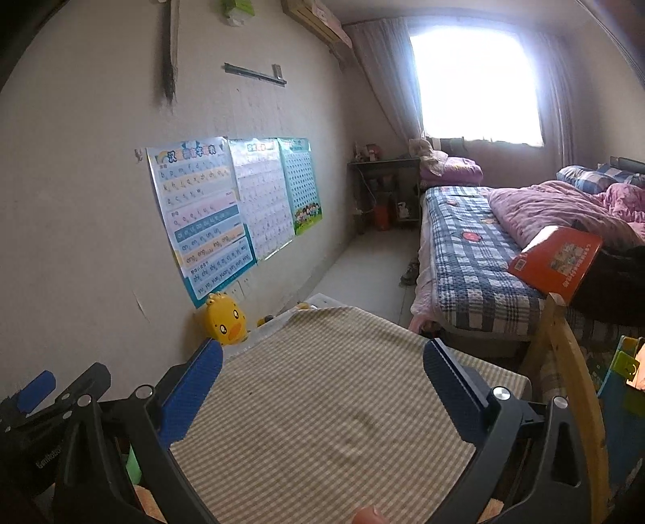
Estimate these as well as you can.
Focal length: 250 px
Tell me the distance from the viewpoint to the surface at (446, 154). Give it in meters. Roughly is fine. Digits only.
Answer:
1.99
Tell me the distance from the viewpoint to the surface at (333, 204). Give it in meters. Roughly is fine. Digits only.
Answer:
1.94
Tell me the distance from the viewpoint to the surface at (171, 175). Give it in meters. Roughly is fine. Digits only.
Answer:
0.67
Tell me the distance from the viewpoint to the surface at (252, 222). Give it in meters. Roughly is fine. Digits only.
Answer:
1.08
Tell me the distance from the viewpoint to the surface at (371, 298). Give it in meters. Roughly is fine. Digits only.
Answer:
1.44
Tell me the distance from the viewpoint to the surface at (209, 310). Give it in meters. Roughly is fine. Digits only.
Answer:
0.78
